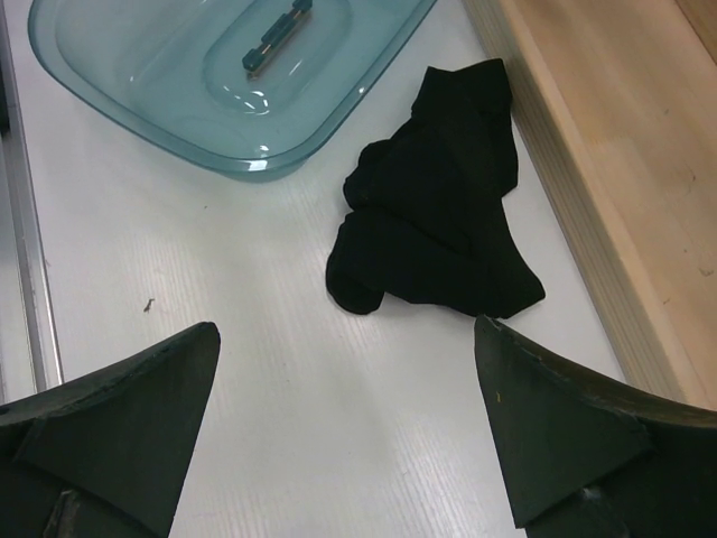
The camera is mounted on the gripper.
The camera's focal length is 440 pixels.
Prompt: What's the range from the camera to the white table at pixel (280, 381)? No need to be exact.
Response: approx. 33 centimeters

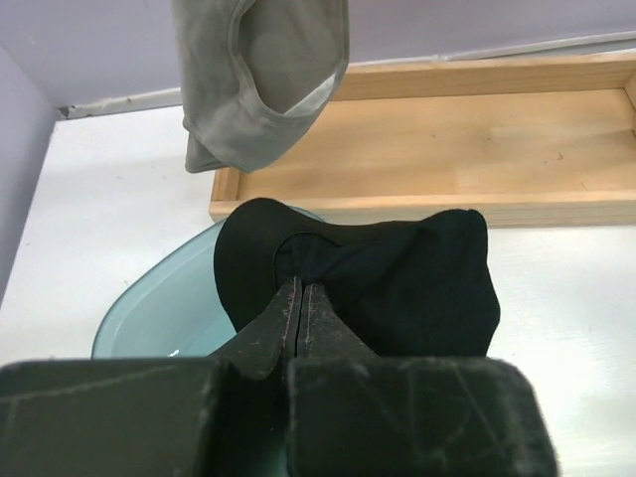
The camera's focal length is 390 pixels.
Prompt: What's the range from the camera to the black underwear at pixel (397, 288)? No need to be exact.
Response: approx. 17 centimeters

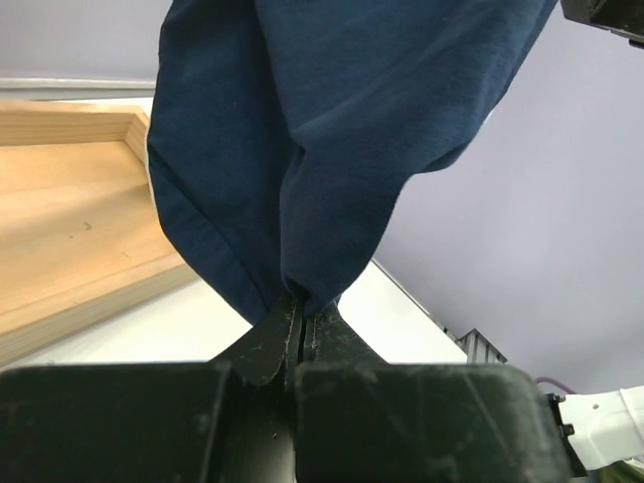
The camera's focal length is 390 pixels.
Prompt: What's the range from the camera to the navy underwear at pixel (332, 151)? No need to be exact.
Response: approx. 11 centimeters

